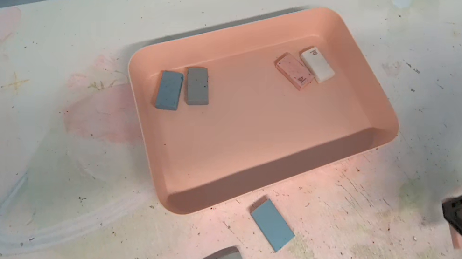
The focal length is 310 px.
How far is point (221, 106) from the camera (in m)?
0.381
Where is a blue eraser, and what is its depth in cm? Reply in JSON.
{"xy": [276, 231], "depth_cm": 32.0}
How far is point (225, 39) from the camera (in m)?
0.392
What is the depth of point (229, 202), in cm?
33.5
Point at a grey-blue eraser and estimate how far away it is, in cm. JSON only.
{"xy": [171, 84], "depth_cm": 37.6}
